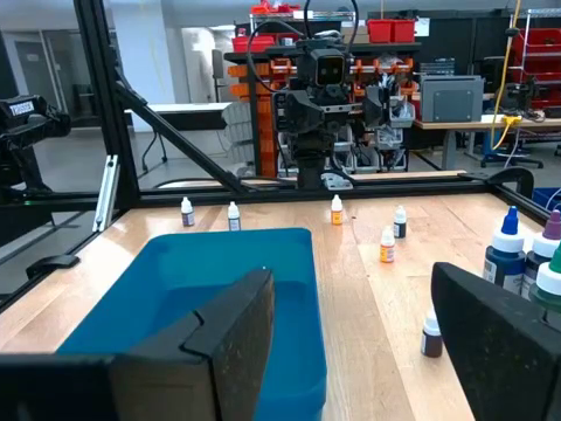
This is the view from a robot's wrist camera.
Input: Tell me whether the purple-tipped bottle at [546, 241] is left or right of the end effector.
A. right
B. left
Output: A. right
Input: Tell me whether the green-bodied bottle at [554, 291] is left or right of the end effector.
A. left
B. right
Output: B. right
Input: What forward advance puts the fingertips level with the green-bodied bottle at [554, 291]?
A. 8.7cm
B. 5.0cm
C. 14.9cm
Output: C. 14.9cm
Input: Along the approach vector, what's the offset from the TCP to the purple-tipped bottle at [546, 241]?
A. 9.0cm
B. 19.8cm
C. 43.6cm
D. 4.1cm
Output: B. 19.8cm
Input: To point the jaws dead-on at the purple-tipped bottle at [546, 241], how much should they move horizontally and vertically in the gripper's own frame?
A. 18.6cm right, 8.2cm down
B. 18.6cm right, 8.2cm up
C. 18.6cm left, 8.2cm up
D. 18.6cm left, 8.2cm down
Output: A. 18.6cm right, 8.2cm down
